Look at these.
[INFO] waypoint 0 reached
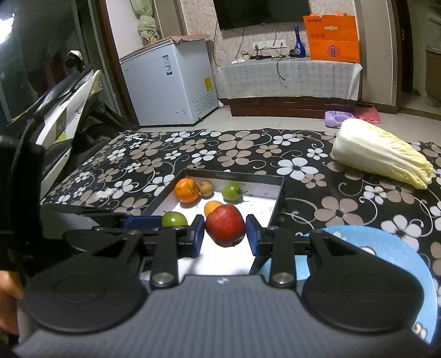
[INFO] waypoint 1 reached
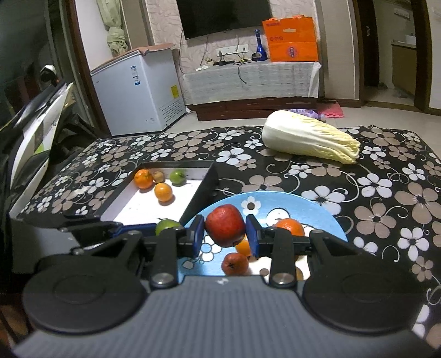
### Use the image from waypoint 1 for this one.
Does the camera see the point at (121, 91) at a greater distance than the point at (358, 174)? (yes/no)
yes

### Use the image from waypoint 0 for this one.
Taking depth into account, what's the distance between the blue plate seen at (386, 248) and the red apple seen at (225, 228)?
189 millimetres

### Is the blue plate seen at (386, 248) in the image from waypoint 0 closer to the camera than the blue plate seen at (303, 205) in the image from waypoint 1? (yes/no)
yes

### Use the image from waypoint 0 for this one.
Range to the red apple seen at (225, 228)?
129 millimetres

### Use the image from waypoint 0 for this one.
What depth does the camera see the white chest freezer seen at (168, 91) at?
1804 millimetres

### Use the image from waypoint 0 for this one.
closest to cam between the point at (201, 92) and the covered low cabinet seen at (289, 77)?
the covered low cabinet seen at (289, 77)

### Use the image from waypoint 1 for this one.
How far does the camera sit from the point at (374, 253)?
195 millimetres

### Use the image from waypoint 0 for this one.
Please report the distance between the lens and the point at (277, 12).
1457 millimetres

